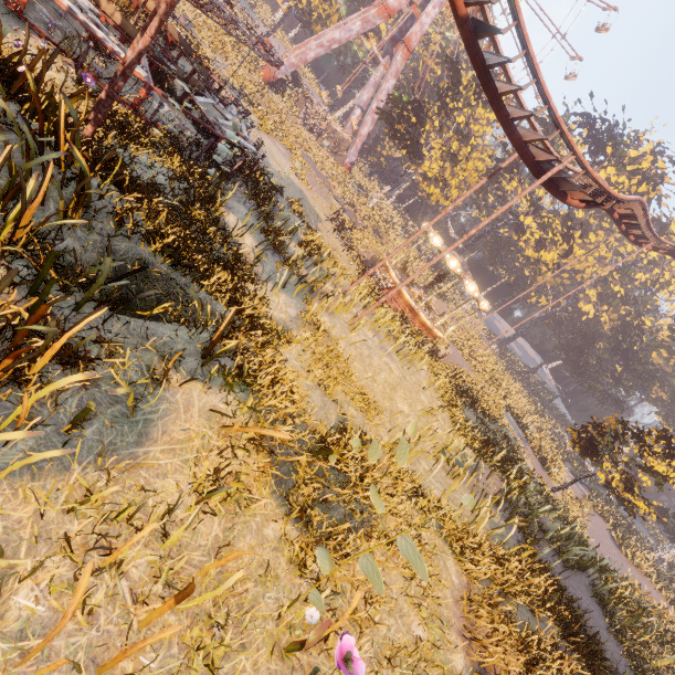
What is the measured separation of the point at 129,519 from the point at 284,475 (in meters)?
2.42

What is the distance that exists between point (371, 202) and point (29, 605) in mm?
47429

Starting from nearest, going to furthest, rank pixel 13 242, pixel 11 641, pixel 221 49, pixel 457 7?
pixel 11 641 < pixel 13 242 < pixel 457 7 < pixel 221 49

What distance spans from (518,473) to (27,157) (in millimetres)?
18694

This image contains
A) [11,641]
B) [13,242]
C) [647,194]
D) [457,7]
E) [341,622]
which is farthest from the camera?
[647,194]

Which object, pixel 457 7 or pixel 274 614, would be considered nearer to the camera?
pixel 274 614

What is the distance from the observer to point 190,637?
10.8 feet

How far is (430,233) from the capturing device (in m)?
23.7

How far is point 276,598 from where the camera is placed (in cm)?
424

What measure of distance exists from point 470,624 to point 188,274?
837 centimetres

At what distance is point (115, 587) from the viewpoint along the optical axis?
10.2 ft

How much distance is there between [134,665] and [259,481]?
7.16 feet

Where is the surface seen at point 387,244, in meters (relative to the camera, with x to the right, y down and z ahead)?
(6.27, -11.74, 45.11)

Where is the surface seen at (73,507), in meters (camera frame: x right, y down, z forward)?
(-2.33, 1.50, 3.06)

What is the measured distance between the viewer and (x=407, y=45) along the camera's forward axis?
43.1 metres

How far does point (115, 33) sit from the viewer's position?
13393 millimetres

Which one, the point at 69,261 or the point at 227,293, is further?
the point at 227,293

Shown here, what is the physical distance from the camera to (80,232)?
5204 mm

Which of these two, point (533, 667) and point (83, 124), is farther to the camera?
point (83, 124)

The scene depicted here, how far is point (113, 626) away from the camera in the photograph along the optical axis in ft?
9.57

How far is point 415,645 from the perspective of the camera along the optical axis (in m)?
5.02

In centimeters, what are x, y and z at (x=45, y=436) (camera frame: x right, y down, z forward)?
(-286, 98, 341)

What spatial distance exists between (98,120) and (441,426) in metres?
15.3
